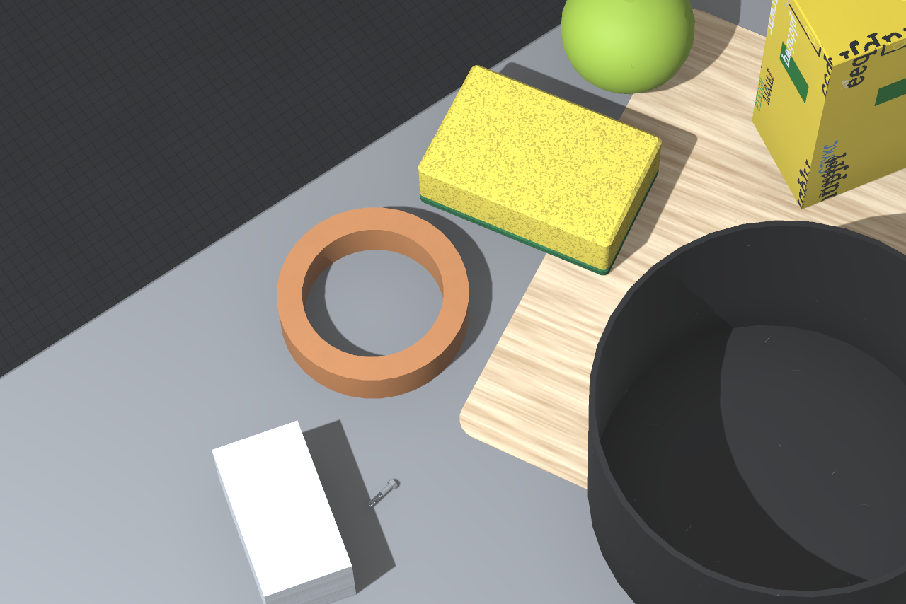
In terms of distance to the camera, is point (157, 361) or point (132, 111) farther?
point (132, 111)

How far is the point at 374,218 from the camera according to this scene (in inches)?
57.01

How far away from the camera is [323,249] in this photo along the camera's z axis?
1.44 m

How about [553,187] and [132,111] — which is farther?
[132,111]

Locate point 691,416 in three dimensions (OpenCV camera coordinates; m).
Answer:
(0.127, 0.061, 1.415)

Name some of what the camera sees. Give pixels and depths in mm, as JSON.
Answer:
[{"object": "sponge", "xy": [539, 169], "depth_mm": 1444}]

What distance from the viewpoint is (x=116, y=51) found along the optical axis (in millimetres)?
2522

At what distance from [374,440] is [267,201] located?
105.4cm

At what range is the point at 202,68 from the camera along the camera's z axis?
98.94 inches

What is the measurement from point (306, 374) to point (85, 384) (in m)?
0.12

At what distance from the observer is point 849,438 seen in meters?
1.41

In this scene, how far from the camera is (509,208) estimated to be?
1.44 meters

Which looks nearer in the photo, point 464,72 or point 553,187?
point 553,187

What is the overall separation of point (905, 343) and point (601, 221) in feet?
0.57

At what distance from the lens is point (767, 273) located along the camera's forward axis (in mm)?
1385

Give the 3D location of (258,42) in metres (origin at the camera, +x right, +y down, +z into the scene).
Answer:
(-0.184, -0.246, 2.524)

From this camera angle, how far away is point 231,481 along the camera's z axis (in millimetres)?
1362
